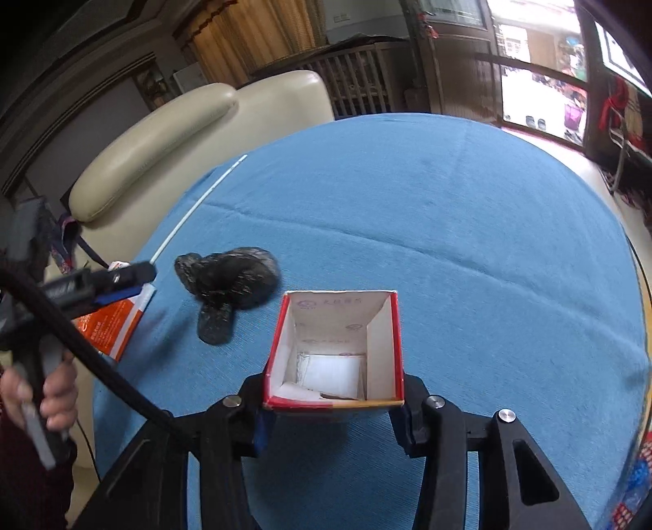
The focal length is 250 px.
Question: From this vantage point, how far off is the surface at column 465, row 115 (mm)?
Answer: 1348 mm

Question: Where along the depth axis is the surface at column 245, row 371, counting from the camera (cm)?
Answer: 19.7 cm

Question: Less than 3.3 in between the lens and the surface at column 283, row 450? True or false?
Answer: False

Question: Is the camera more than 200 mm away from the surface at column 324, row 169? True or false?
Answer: True

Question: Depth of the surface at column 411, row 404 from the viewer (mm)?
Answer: 77 mm

